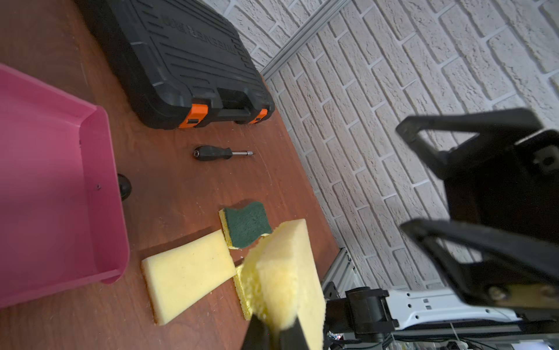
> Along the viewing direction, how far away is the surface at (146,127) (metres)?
0.311 m.
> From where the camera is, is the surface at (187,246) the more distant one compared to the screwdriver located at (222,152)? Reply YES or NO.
NO.
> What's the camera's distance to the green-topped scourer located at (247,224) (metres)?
0.366 m.
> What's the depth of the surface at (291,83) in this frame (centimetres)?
77.9 cm.
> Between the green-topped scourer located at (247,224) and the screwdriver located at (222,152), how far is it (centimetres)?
14.3 cm.
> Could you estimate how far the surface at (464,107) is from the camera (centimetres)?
52.3 cm.
